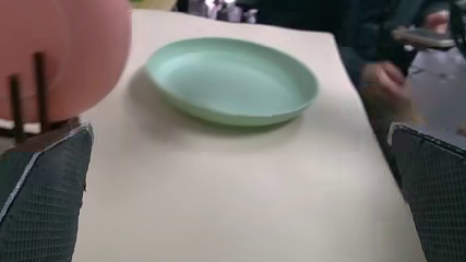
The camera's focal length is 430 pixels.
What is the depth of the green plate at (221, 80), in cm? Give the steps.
Actual size ≈ 18.7 cm
Opposite edges: (147, 68), (316, 96)
Size in pixels = √((316 − 147)² + (96 − 68)²) = 171 px
Depth = focal length × actual size ÷ size in pixels = 430 × 18.7 ÷ 171 = 47.0 cm
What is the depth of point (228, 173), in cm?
35.9
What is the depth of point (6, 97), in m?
0.336
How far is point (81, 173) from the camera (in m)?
0.095
